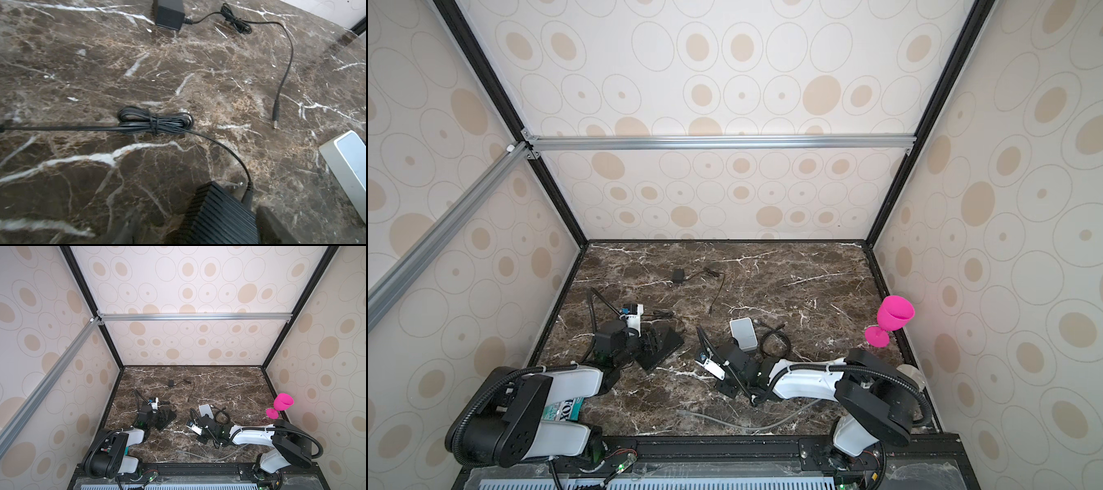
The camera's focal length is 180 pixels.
Would the loose barrel lead @ (275, 120) remain out ahead of the end effector after it moves 9 cm forward? Answer yes or no. -> yes
Is 8 cm more than the distance from the fingertips to the switch @ (220, 232)? Answer yes or no. -> yes
How far should you strafe to line up with the loose barrel lead @ (275, 120)? -> right: 10.3 cm
